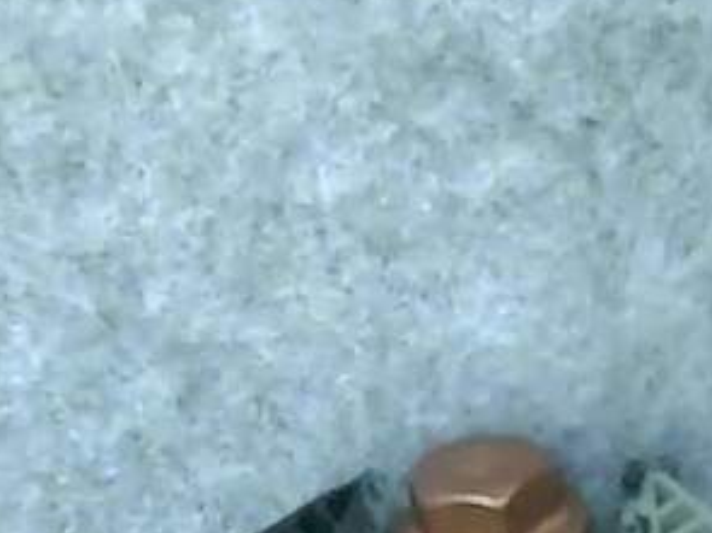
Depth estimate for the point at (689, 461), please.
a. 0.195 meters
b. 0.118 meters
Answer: b
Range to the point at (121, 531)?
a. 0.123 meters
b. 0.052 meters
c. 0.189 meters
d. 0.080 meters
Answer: a
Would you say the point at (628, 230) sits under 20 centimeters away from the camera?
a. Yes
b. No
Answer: a
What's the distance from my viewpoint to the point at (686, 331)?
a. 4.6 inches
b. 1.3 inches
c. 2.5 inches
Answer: a
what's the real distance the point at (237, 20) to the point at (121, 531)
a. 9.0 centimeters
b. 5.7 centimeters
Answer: b
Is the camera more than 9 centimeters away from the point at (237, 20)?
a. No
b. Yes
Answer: b
